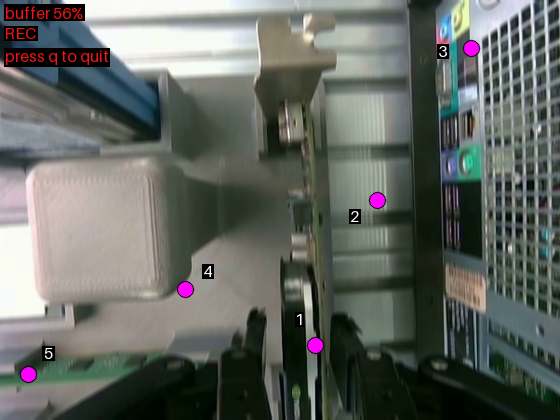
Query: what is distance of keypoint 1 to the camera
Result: 13.7 cm
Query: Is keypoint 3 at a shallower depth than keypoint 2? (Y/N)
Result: Y
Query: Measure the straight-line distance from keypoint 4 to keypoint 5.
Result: 8.9 cm
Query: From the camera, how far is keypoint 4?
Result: 21.1 cm
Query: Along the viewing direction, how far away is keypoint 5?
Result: 18.8 cm
